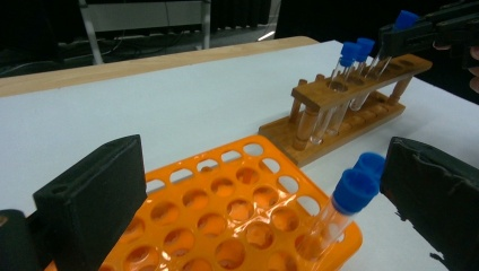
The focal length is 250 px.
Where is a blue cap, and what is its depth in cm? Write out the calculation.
Position in the image: (356, 190)
Endpoints: (343, 214), (365, 173)
Size in the image = √((365 − 343)² + (214 − 173)²) = 47 px
Physical size ≈ 2.2 cm
Depth = focal length × physical size / size in the image = 250 × 2.2 / 47 = 11.7 cm
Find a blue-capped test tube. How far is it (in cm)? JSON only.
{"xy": [406, 19], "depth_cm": 23.5}
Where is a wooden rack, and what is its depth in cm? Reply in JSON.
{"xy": [288, 132], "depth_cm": 29.3}
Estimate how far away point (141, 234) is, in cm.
15.2
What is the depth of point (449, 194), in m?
0.06
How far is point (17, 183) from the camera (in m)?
0.22
